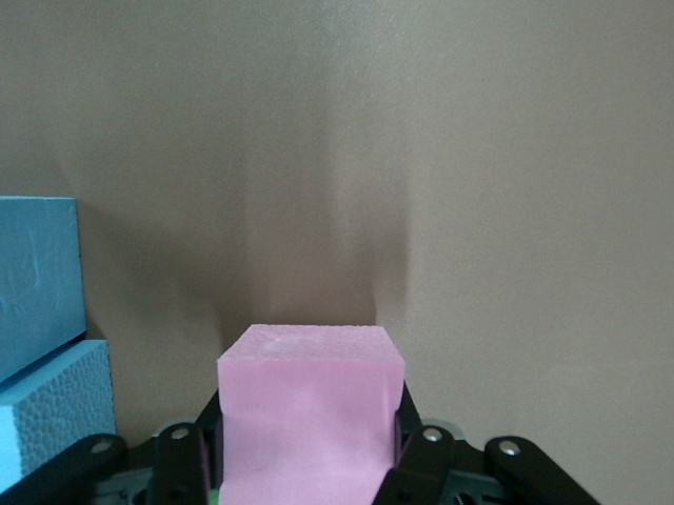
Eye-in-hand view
Operator: From the camera, how far is the pink block at pixel 311,415 (inches)?
Robot: Approximately 5.1 inches
Operator: farther from camera: the point at 356,463 or the point at 648,187?
Robot: The point at 648,187
Operator: I'm wondering how far the pink block at pixel 311,415 is from the point at 424,88. Use inches.
Robot: Approximately 5.5 inches
Operator: Does the point at 363,426 or the point at 113,17 sit farther from the camera?
Robot: The point at 113,17
Operator: How far back from the lens is the point at 559,157 (inches)?
Robot: Approximately 7.3 inches
